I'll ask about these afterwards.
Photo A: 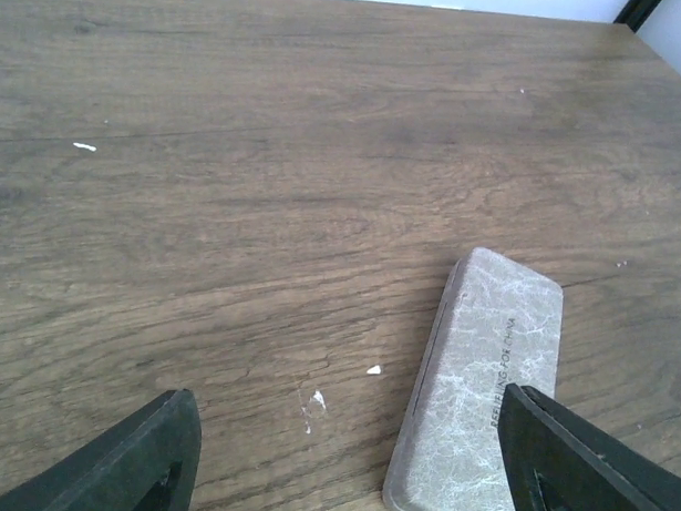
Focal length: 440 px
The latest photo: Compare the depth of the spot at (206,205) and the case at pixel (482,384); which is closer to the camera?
case at pixel (482,384)
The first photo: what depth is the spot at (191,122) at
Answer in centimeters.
33.6
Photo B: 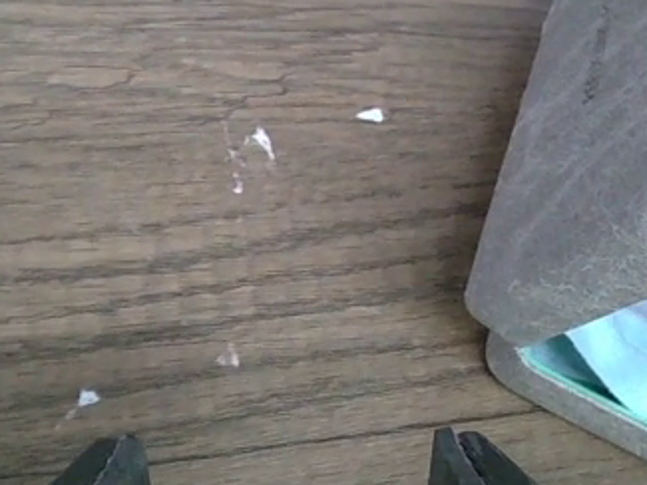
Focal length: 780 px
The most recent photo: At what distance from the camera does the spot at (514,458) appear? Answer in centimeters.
19.9
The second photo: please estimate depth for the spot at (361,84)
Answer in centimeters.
23.9
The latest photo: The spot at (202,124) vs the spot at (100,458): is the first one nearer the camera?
No.
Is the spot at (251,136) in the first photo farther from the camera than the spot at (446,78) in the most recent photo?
Yes.
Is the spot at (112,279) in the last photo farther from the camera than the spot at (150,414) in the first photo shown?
Yes.
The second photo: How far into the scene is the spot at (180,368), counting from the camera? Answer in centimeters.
18.2
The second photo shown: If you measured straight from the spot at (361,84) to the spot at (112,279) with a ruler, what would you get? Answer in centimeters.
10.0
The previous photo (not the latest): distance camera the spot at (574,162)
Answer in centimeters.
41.6
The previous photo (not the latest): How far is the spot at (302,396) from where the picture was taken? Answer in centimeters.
23.5
